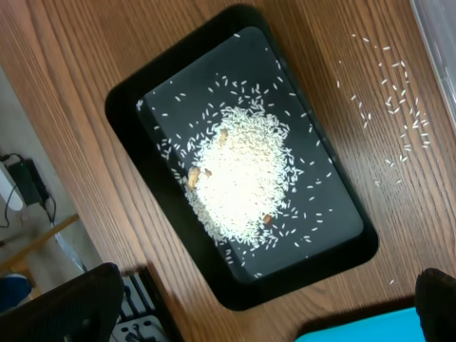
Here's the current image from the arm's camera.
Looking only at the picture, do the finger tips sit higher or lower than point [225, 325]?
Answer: higher
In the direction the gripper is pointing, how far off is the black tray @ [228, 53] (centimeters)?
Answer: 26.7
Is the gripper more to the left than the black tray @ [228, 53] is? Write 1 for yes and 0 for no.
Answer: 0
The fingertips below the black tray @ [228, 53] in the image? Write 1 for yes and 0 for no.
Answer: 1
